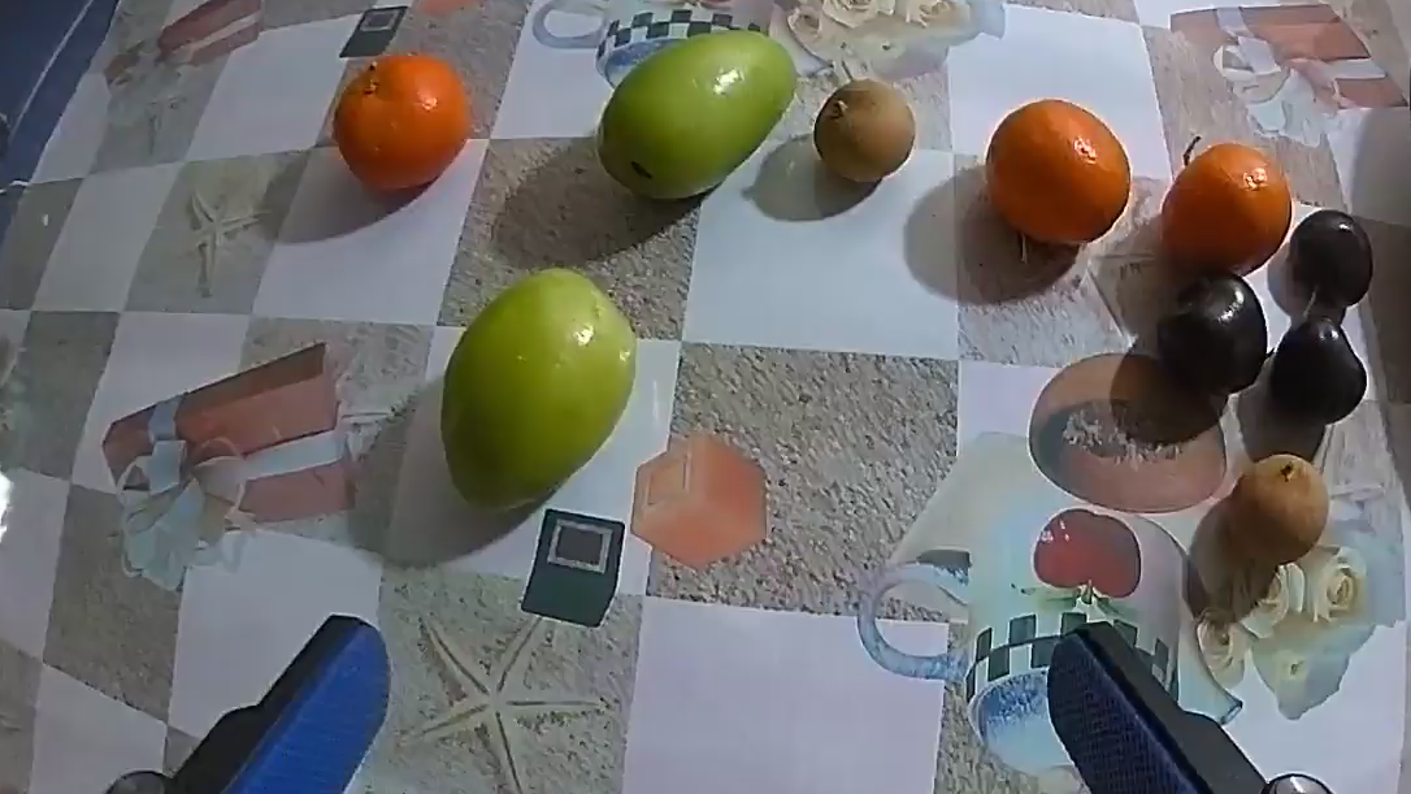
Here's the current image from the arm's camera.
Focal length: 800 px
Hauling the small brown fruit at (867, 121) over to the large green fruit at (542, 368), which side of the small brown fruit at (867, 121) is the leading side, left or right?
A: right
B: left
B
In Hebrew reading order, which of the large green fruit at (542, 368) or the small brown fruit at (867, 121) would be read last?
A: the small brown fruit
B: the large green fruit
B
